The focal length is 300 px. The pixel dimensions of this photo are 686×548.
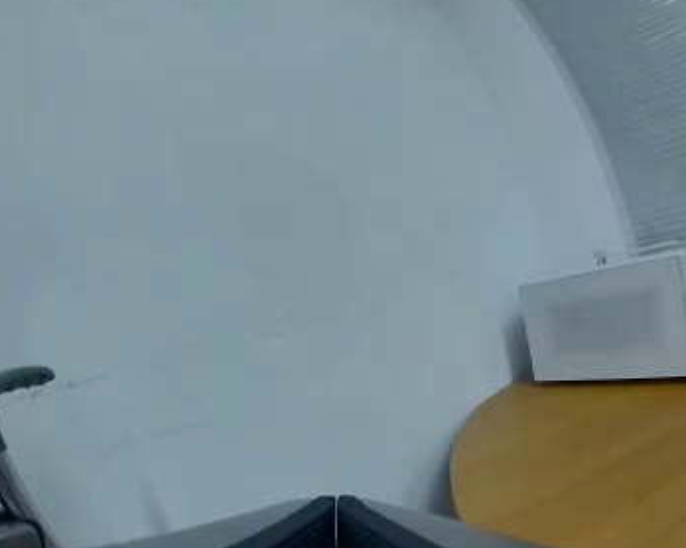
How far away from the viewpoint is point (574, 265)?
854 millimetres

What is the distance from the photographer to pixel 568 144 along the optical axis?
84.6 cm

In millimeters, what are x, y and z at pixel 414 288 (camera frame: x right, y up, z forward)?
(147, -27, 608)

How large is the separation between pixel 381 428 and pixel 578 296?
1.639 feet

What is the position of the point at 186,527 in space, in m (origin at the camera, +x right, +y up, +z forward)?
(-0.235, -0.349, 0.296)

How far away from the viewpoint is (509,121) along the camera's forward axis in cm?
99.7

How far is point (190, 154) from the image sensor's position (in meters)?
0.472

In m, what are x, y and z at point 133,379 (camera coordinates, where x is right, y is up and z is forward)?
(-0.288, -0.128, 0.337)

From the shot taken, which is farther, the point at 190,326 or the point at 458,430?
the point at 458,430

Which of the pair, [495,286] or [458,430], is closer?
[458,430]

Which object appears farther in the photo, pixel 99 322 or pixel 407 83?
pixel 407 83

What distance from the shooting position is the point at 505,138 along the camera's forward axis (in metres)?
1.007

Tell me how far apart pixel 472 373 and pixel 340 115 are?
2.124ft

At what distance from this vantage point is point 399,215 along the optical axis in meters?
0.641

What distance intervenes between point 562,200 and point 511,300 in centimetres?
42.3

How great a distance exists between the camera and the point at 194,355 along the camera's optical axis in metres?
0.386

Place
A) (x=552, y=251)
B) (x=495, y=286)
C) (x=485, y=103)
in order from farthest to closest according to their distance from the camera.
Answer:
(x=485, y=103) → (x=552, y=251) → (x=495, y=286)

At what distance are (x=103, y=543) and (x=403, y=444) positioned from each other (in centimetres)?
53.7

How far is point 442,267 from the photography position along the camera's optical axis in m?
0.664

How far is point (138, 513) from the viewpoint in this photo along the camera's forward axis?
0.900 ft

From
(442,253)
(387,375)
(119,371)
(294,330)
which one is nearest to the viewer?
(119,371)

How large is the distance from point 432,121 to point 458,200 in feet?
0.793

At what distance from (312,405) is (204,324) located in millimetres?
211
